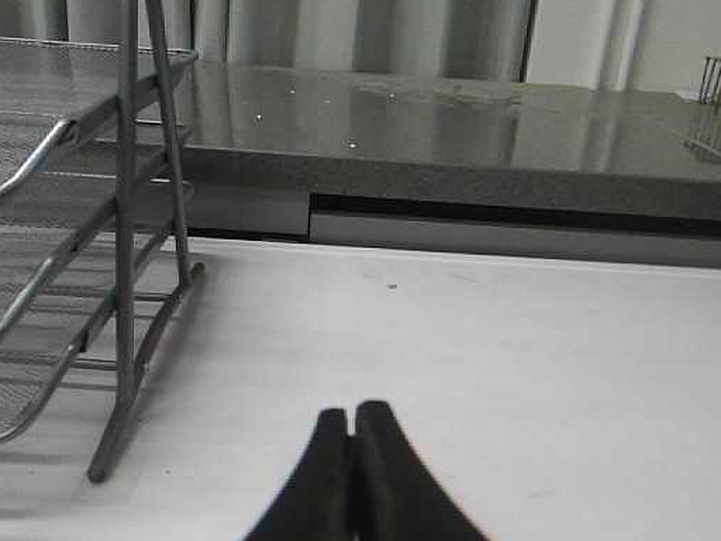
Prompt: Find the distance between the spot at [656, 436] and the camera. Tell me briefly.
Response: 0.46m or so.

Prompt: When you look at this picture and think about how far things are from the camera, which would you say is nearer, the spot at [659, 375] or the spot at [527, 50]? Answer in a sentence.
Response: That's the spot at [659, 375].

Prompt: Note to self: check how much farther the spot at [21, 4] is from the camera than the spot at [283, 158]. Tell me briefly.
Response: 0.54m more distance.

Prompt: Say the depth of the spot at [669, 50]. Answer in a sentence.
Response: It's about 1.21m away.

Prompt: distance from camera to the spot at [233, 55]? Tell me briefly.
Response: Maybe 1.23m.

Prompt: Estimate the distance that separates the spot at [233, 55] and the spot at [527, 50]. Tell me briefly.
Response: Roughly 0.52m in a straight line.

